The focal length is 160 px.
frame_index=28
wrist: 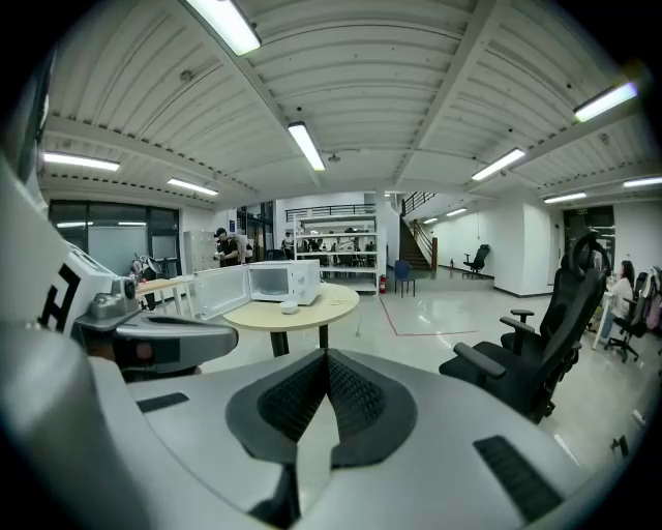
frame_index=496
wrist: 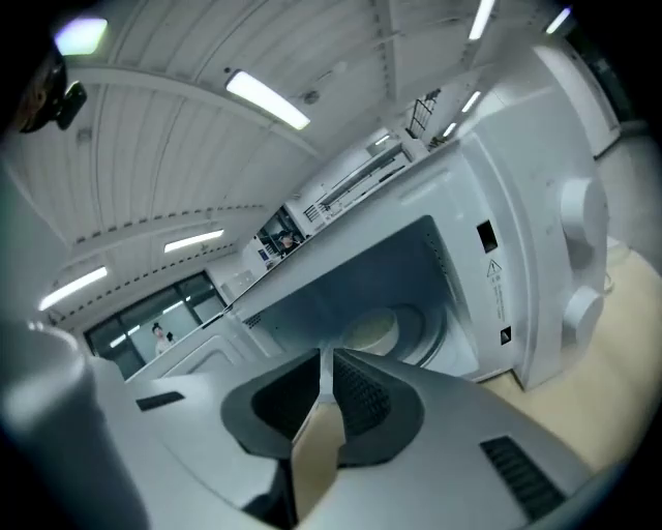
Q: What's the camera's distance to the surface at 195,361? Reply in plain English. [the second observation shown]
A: From where the picture was taken, the surface at 195,361 is about 0.16 m away.
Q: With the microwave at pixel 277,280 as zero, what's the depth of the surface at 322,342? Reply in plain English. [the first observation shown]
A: The distance from the camera to the surface at 322,342 exceeds that to the microwave at pixel 277,280 by 0.18 m.
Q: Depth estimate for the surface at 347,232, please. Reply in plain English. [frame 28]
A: The surface at 347,232 lies at roughly 3.53 m from the camera.
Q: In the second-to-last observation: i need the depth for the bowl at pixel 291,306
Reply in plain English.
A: From where the picture was taken, the bowl at pixel 291,306 is about 0.80 m away.
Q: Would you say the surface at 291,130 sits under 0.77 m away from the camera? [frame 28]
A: no
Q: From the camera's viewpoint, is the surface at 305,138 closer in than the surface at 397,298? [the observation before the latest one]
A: yes
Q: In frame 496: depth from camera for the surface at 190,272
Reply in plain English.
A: From where the picture was taken, the surface at 190,272 is about 3.26 m away.
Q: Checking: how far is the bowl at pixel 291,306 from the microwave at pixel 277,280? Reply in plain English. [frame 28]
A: distance from the bowl at pixel 291,306 to the microwave at pixel 277,280 is roughly 0.34 m
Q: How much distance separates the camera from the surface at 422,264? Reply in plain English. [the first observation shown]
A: The picture puts the surface at 422,264 at a depth of 4.70 m.
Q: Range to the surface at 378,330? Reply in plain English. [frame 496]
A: The depth of the surface at 378,330 is 0.23 m.
